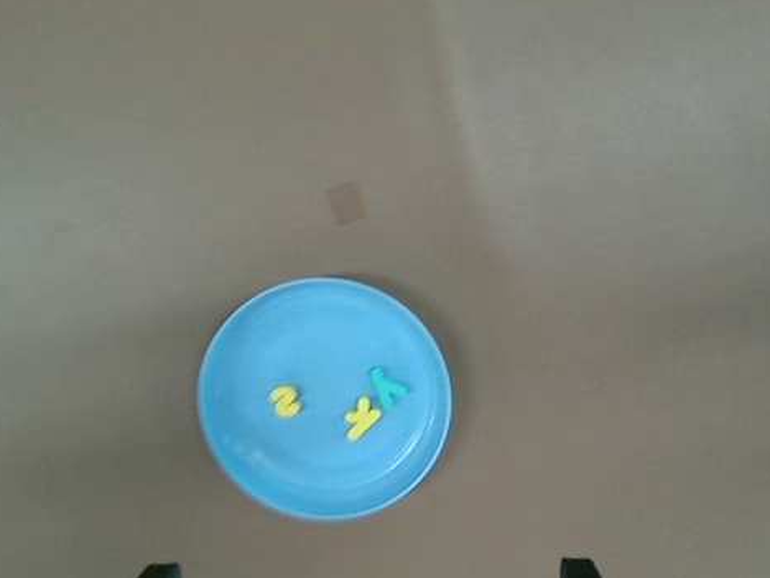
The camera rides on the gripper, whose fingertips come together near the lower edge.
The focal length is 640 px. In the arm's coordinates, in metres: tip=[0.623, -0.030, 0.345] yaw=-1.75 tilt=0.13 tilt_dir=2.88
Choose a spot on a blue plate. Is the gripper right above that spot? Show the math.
Blue plate: at (331, 340)
Going straight down, the gripper lands at: (405, 320)
Offset right in the picture ≈ -0.060 m
Offset up in the picture ≈ -0.018 m
Picture right, in the arm's axes = (cos(yaw), sin(yaw)) = (cos(-1.75), sin(-1.75)) = (-0.178, -0.984)
Picture up, in the arm's axes = (-sin(yaw), cos(yaw)) = (0.984, -0.178)
Move = offset right * picture right + offset up * picture up = -0.060 * (-0.178, -0.984) + (-0.018) * (0.984, -0.178) = (-0.007, 0.062) m
Goal = tip + move = (0.623, -0.030) + (-0.007, 0.062) = (0.616, 0.032) m
Length of the move = sqrt((-0.007)^2 + 0.062^2) = 0.062 m
Lined up (within 0.02 m)? 0.062 >= 0.02, so no
